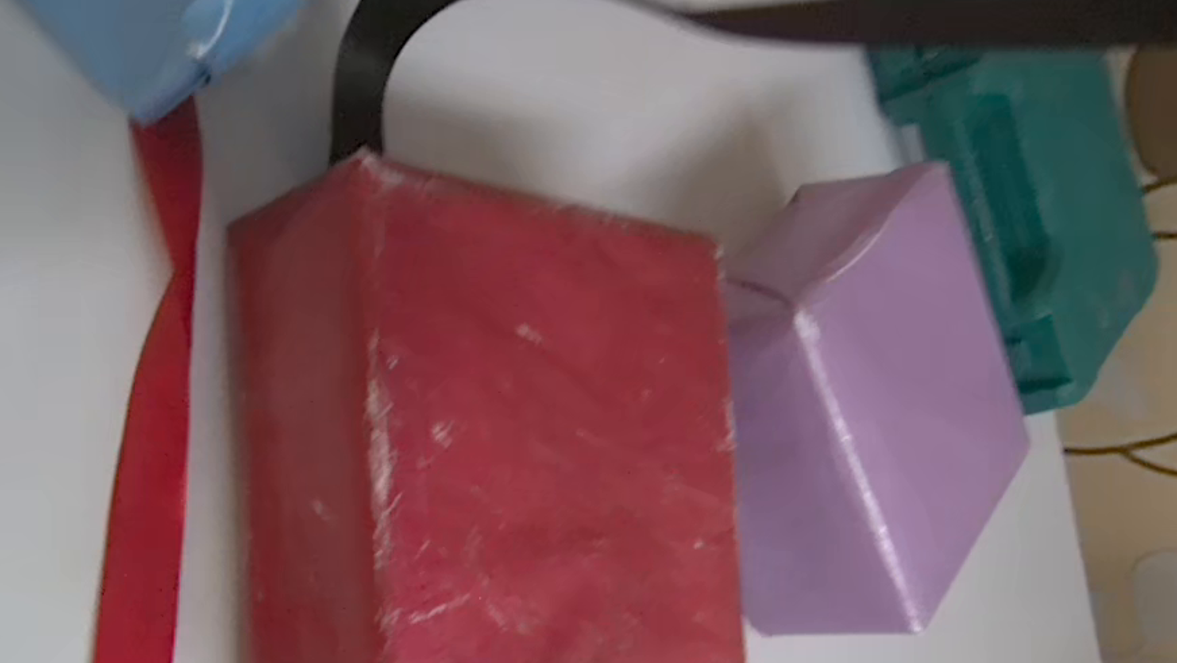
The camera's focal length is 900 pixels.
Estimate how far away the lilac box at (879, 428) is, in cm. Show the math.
Physical size ≈ 16.7 cm
Opposite edges: (866, 179), (890, 631)
Apparent size = √((890 - 866)² + (631 - 179)²) = 453 px
Depth = focal length × physical size / apparent size = 900 × 16.7 / 453 = 33.2 cm
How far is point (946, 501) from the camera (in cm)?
35.0
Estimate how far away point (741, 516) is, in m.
0.35
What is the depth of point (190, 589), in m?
0.25
